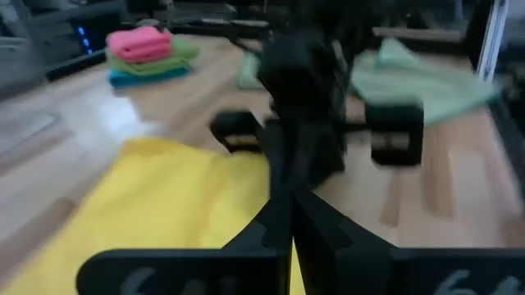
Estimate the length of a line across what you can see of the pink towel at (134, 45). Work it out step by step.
True span ≈ 10.2 cm
Edge pixels: (110, 49), (170, 41)
Span in pixels = √((170 − 110)² + (49 − 41)²) = 61 px
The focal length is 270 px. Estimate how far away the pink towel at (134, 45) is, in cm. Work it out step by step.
Depth = focal length × true span / span in pixels = 270 × 10.2 / 61 = 45.1 cm
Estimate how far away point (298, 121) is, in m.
0.243
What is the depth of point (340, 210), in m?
0.232
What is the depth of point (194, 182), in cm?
26.9
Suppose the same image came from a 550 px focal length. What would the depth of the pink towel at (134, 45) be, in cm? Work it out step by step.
Depth = focal length × true span / span in pixels = 550 × 10.2 / 61 = 92.0 cm
